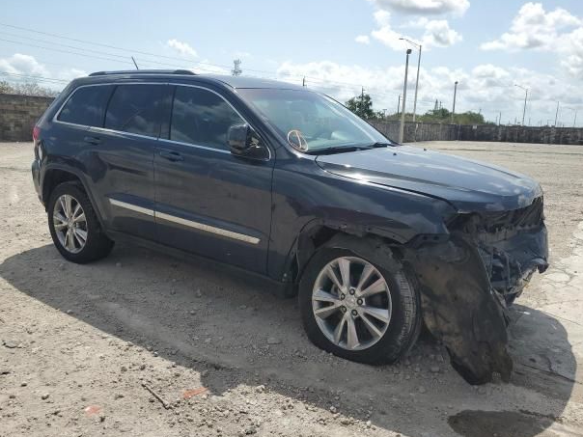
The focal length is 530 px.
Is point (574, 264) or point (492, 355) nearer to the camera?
point (492, 355)

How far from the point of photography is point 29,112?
21.5 m

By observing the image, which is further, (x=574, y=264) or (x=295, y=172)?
(x=574, y=264)

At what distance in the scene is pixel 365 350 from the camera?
3519mm

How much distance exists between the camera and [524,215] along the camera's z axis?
3753 mm

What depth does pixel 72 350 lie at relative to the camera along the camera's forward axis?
3685 millimetres

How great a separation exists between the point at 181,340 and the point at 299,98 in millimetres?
2271

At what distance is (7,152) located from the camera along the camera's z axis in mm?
16730

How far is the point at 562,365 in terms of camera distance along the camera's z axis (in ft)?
12.2

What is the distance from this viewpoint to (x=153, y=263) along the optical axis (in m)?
5.57

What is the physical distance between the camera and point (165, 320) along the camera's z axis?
13.9ft

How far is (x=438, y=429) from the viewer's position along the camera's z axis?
2.94 metres

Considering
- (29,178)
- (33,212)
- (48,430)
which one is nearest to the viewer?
(48,430)

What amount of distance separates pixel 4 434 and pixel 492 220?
3060 millimetres

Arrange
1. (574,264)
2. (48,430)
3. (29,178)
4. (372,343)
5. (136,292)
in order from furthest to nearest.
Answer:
(29,178)
(574,264)
(136,292)
(372,343)
(48,430)

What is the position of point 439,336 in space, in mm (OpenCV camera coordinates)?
(904, 718, 3250)

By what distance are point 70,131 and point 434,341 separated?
13.0 feet

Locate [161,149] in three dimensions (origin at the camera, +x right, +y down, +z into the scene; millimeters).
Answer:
(-1099, -588, 4512)

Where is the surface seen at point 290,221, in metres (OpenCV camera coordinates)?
(-0.01, 0.02, 3.73)

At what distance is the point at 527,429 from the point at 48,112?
5298mm

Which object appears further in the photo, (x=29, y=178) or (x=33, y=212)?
(x=29, y=178)

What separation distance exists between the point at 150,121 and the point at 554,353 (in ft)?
12.4

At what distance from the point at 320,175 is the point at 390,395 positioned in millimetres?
1481
